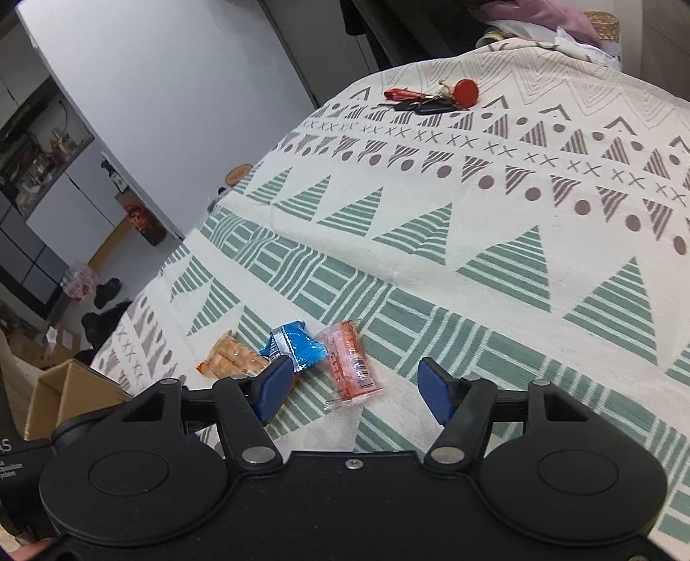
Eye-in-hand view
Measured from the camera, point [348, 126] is 0.43 m away.
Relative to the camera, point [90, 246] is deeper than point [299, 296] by 1.53 m.
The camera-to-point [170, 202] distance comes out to 1.18 m.
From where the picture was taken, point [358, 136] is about 0.41 m away.
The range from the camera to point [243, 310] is 0.30 m.
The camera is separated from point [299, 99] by 1.41 m.
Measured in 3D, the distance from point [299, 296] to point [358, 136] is 0.25 m.
